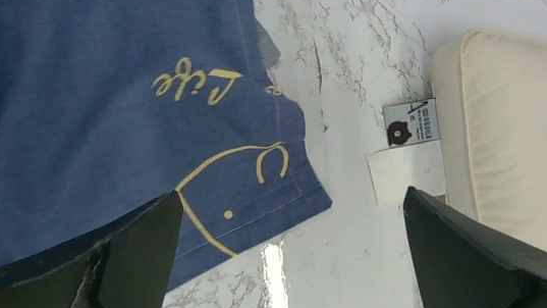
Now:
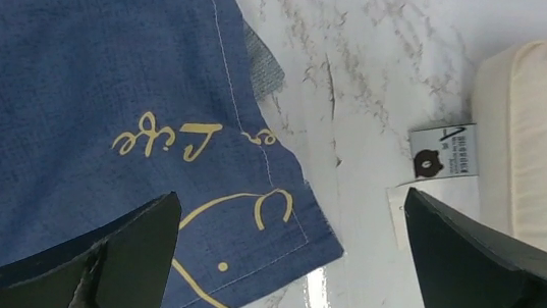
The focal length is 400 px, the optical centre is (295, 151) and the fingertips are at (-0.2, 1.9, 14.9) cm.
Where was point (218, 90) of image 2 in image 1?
[236, 50]
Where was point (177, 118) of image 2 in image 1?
[208, 64]
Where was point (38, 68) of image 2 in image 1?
[87, 24]
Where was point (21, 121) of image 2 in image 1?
[73, 66]
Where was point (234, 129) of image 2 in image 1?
[251, 79]
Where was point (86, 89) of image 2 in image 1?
[129, 41]
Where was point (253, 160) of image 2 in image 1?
[266, 103]
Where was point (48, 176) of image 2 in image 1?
[93, 112]
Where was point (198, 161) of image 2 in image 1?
[219, 104]
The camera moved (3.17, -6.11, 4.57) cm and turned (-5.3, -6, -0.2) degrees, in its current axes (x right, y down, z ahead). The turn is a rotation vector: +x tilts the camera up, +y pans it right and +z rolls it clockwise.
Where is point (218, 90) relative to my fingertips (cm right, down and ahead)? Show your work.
Same point in image 1: (236, 50)
Lens distortion: small
Corrected for the turn = (236, 50) rotated by (5.3, 6, 0.2) degrees = (278, 11)
Disparity in y = 11 - 90 = -79 px
Pixels from centre = 11 - 151 = -140 px
Depth = (focal length * move down - pixels from centre * move ahead) / disparity = (400 * (-6.11) - (-140) * 4.57) / (-79) = (-2444 - (-639.8)) / (-79) = -1804.2 / (-79) = 22.8 cm
Right of the camera = (x - centre x) * depth / focal length = (218 - 295) * 22.8 / 400 = -4.4 cm
Down from the camera = (y - centre y) * depth / focal length = (90 - 151) * 22.8 / 400 = -3.5 cm
From the fingertips = (right, down, depth) - fingertips = (-4.4, -3.5, 22.8) - (-0.2, 1.9, 14.9) = (-4.2, -5.4, 7.9) cm
Between the fingers? no
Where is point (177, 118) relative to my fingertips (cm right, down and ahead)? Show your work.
Same point in image 1: (208, 64)
Lens distortion: small
Corrected for the turn = (208, 64) rotated by (5.3, 6, 0.2) degrees = (250, 26)
Disparity in y = 26 - 118 = -92 px
Pixels from centre = 26 - 151 = -125 px
Depth = (focal length * move down - pixels from centre * move ahead) / disparity = (400 * (-6.11) - (-125) * 4.57) / (-92) = (-2444 - (-571.25)) / (-92) = -1872.75 / (-92) = 20.4 cm
Right of the camera = (x - centre x) * depth / focal length = (177 - 295) * 20.4 / 400 = -6.0 cm
Down from the camera = (y - centre y) * depth / focal length = (118 - 151) * 20.4 / 400 = -1.7 cm
From the fingertips = (right, down, depth) - fingertips = (-6.0, -1.7, 20.4) - (-0.2, 1.9, 14.9) = (-5.8, -3.6, 5.5) cm
Between the fingers? no
